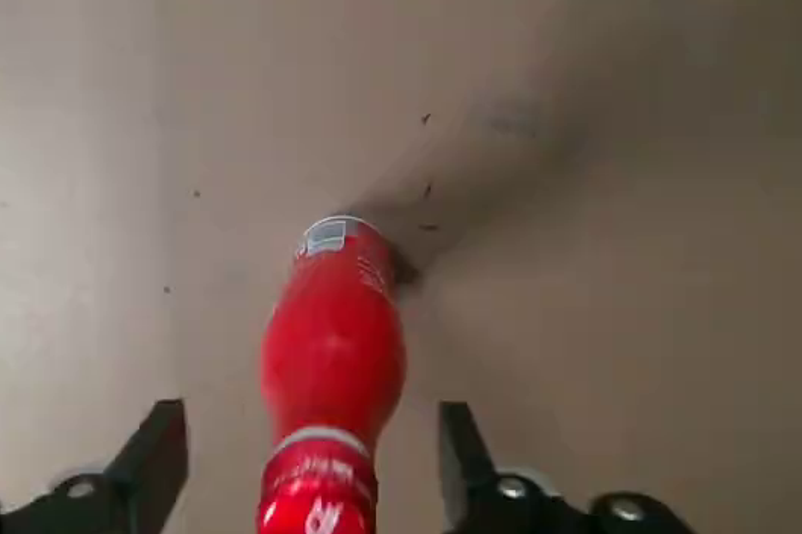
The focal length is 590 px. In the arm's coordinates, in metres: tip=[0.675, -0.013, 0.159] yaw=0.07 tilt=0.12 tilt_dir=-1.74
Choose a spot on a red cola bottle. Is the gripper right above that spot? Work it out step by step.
Red cola bottle: pixel (332, 364)
Spot straight below the gripper: (315, 419)
Gap right in the picture: about 0.003 m
Gap up in the picture: about 0.007 m
Picture right, in the arm's axes = (cos(yaw), sin(yaw)) = (cos(0.07), sin(0.07)) = (0.998, 0.070)
Picture up, in the arm's axes = (-sin(yaw), cos(yaw)) = (-0.070, 0.998)
Move = gap right * picture right + gap up * picture up = 0.003 * (0.998, 0.070) + 0.007 * (-0.070, 0.998) = (0.003, 0.007) m
Goal = tip + move = (0.675, -0.013) + (0.003, 0.007) = (0.678, -0.006) m
Distance to move = sqrt(0.003^2 + 0.007^2) = 0.008 m
Lined up (within 0.02 m)? 0.008 < 0.02, so yes
